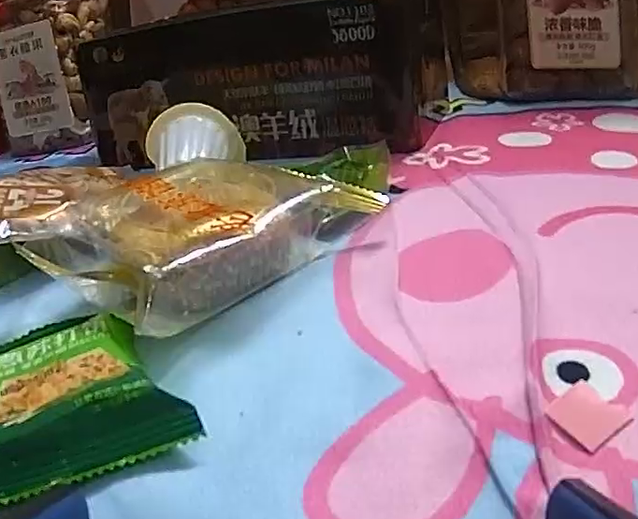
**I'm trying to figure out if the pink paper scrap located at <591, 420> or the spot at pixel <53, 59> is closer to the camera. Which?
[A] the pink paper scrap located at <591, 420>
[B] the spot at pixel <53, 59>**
[A]

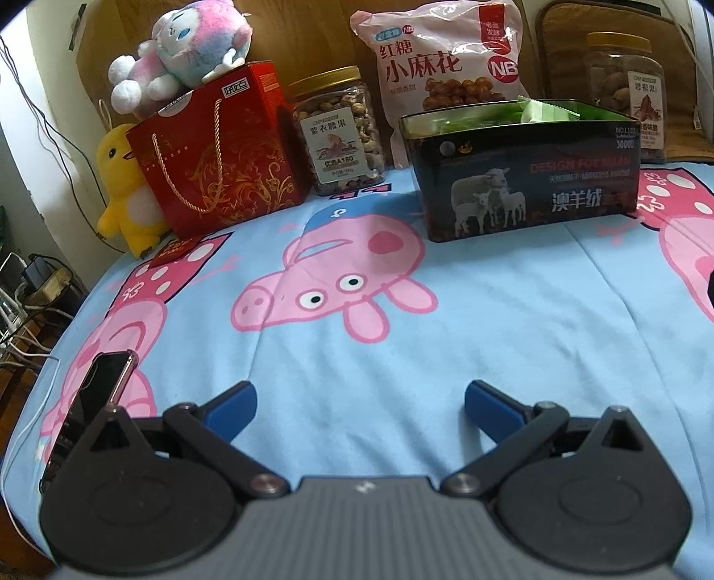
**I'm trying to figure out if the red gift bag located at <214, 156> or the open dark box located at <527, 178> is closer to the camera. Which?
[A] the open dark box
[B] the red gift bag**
[A]

